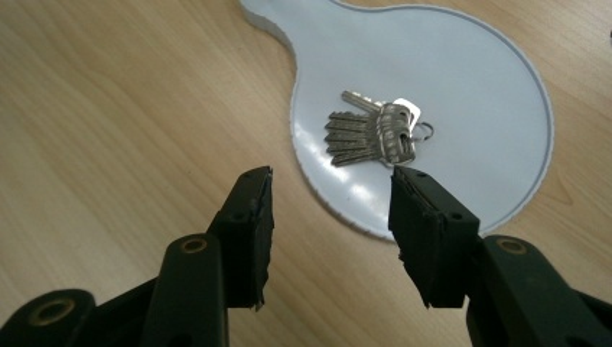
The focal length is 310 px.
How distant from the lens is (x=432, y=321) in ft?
0.618

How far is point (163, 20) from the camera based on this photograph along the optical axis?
9.88 inches

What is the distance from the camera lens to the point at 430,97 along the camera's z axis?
211 millimetres

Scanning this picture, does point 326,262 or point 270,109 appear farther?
point 270,109

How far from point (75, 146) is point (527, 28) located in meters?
0.345

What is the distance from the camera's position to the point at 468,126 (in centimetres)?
20.4

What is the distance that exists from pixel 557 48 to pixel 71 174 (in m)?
0.363

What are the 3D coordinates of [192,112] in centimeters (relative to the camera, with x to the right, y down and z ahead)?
(-8.3, -4.5, 23.1)

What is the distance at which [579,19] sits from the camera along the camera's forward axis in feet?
0.750

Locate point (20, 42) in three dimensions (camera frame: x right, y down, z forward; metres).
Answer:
(-0.233, -0.107, 0.256)

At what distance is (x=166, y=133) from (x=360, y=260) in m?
0.162

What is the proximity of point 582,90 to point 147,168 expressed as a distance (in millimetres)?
309

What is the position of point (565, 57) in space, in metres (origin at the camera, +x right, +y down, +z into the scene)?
(0.186, -0.083, 0.223)

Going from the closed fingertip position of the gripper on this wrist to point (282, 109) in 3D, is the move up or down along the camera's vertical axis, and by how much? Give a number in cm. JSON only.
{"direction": "up", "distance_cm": 5.3}

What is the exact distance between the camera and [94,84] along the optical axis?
24.2 centimetres

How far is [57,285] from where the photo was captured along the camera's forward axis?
208mm

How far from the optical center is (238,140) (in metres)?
0.223

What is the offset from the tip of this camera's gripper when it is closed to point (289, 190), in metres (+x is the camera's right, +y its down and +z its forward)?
(-0.020, 0.005, 0.100)

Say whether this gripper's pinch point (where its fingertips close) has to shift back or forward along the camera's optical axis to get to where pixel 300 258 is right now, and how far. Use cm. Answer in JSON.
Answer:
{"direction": "forward", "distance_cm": 8.9}

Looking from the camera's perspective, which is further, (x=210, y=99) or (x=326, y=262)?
(x=210, y=99)

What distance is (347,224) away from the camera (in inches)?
8.06

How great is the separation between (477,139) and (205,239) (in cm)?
19.1

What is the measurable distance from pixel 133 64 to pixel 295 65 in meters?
0.127

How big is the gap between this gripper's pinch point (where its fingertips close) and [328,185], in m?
0.086
